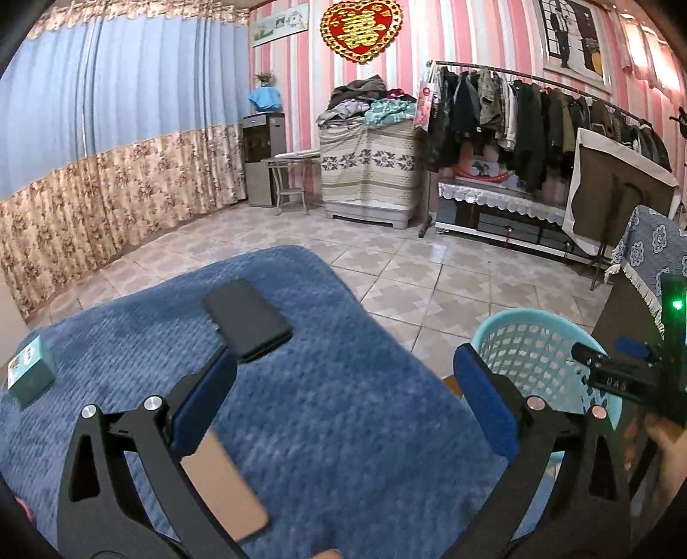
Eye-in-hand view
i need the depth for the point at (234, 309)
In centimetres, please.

Looks like 34.1 centimetres.

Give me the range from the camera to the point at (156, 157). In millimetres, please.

That's 1816 millimetres.

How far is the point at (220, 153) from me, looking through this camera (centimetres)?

The camera is 241.4 centimetres from the point at (220, 153).

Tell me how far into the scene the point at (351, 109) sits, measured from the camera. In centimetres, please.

It's 170.8 centimetres away.

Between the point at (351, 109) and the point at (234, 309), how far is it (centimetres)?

Roughly 187.9 centimetres in a straight line.

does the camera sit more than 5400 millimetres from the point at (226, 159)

No.

